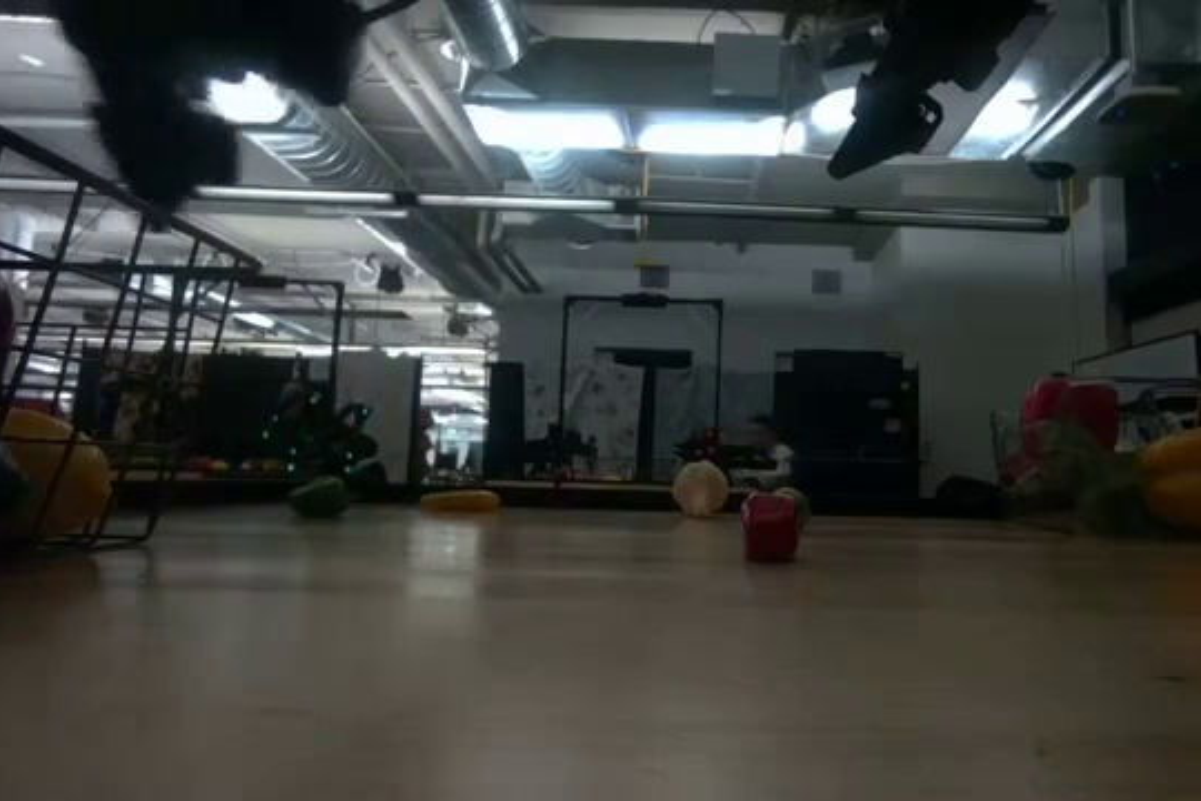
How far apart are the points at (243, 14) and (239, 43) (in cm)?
2.7
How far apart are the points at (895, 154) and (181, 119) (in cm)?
38.4
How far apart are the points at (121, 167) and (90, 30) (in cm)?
6.4
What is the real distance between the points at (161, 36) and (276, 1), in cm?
6.3
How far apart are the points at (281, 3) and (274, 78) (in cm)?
4.5
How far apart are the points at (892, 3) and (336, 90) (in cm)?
31.8
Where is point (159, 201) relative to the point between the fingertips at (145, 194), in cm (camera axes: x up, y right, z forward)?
0.3, -1.1, 2.1
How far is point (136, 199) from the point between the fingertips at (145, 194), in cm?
2.5
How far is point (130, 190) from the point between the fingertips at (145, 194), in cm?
2.8
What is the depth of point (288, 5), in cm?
33.9
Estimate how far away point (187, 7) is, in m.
0.293
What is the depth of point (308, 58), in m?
0.358
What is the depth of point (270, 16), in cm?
34.0
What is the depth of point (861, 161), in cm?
44.1
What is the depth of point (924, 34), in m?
0.368
